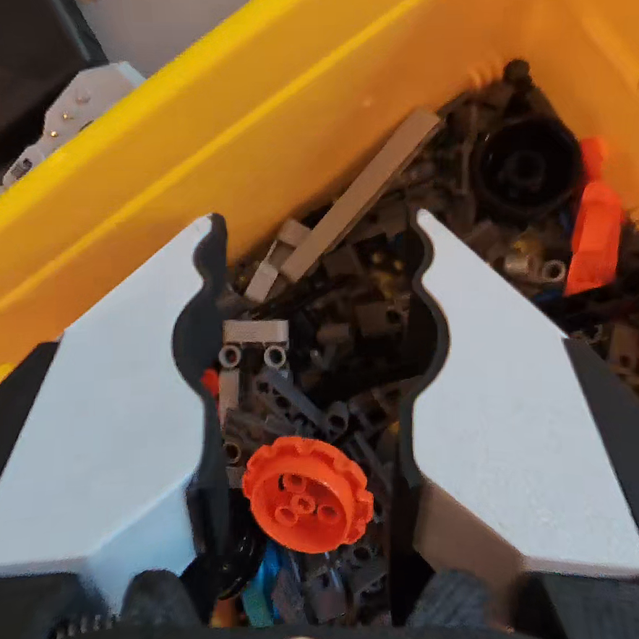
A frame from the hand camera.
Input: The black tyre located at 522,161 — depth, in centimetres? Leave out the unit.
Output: 17.5
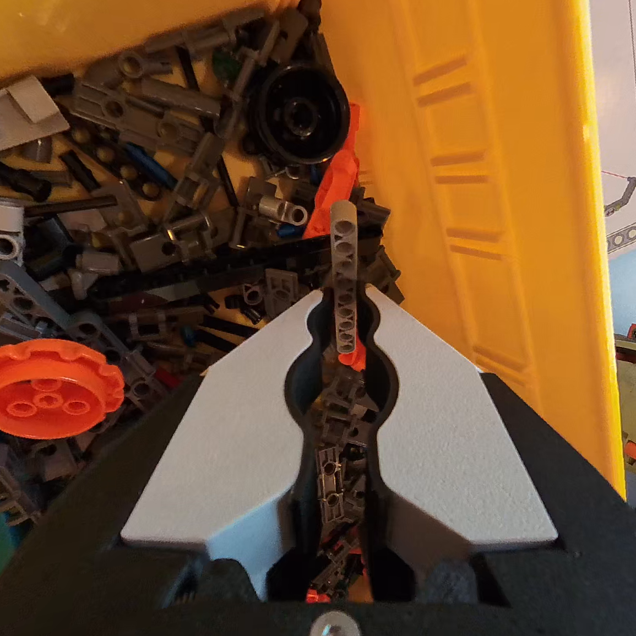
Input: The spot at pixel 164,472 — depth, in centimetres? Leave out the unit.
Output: 7.6
